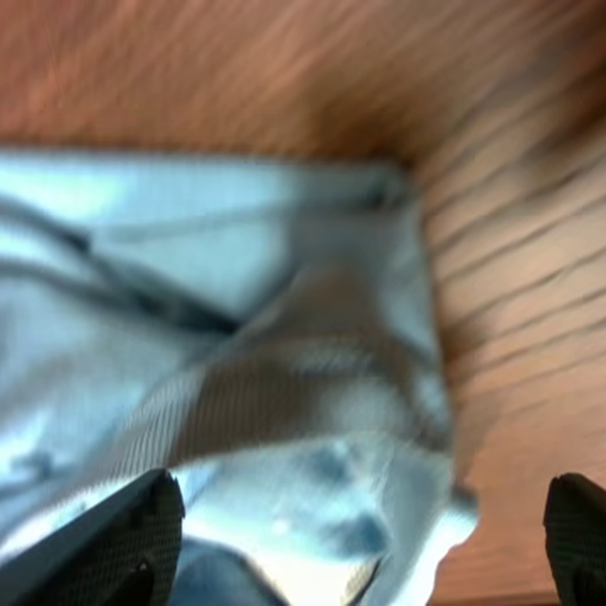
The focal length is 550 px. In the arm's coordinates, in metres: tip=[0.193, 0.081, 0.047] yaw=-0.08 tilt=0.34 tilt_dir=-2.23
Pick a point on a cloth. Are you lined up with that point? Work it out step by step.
Cloth: at (118, 313)
Going straight down, the gripper lands at: (390, 365)
Offset right in the picture ~ -0.075 m
Offset up in the picture ~ -0.010 m, ignoring height (the point only appears above the landing spot because of the viewpoint)
Picture right, in the arm's axes = (cos(yaw), sin(yaw)) = (cos(-0.08), sin(-0.08)) = (0.997, -0.080)
Picture up, in the arm's axes = (-sin(yaw), cos(yaw)) = (0.080, 0.997)
Move = offset right * picture right + offset up * picture up = -0.075 * (0.997, -0.080) + (-0.010) * (0.080, 0.997) = (-0.076, -0.004) m
Goal = tip + move = (0.193, 0.081) + (-0.076, -0.004) = (0.117, 0.077) m
Length of the move = sqrt((-0.076)**2 + (-0.004)**2) = 0.076 m
Lined up (within 0.02 m)? 0.076 >= 0.02, so no
